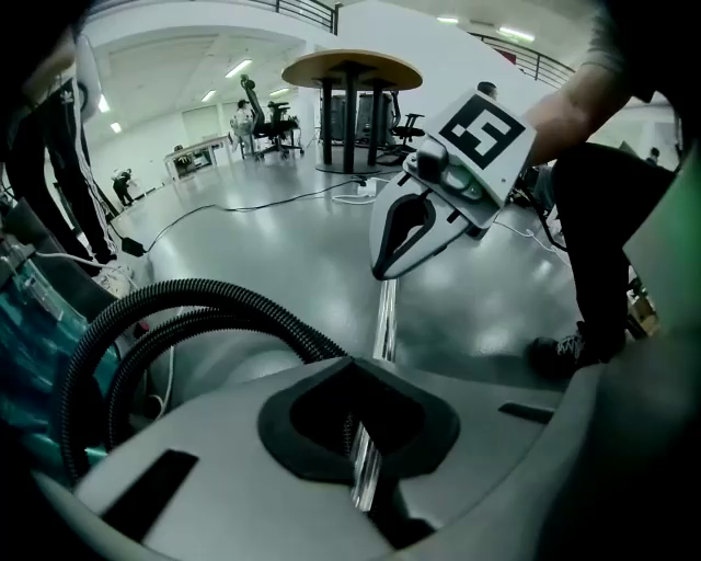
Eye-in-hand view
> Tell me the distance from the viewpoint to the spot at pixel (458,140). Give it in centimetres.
Maybe 9.7 cm.
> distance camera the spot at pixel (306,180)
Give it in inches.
Estimated at 38.1 in.
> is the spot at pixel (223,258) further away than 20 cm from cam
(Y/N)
Y
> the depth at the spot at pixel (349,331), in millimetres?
Roughly 310 mm from the viewpoint.
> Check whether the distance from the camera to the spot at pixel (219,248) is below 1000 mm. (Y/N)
Y
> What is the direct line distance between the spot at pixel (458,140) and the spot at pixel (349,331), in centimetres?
The distance is about 31.6 cm.
